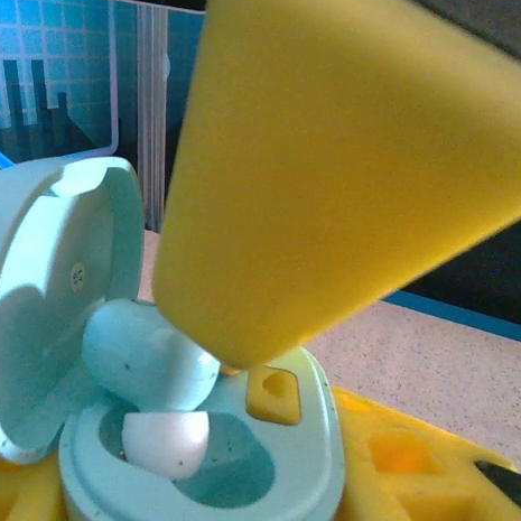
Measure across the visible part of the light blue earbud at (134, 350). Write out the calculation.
True size ≈ 2.0 cm
Edge pixels: (93, 315), (198, 406)
Size in the image = sqrt((198 - 93)^2 + (406 - 315)^2) = 139 px
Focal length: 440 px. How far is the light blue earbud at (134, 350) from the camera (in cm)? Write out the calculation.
Distance from the camera = focal length * true size / size in the image = 440 * 2.0 / 139 = 6.3 cm
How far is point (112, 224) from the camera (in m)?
0.09
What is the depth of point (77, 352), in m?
0.08
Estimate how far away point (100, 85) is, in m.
0.71
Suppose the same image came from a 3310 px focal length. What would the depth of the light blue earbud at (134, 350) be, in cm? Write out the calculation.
Distance from the camera = focal length * true size / size in the image = 3310 * 2.0 / 139 = 47.6 cm
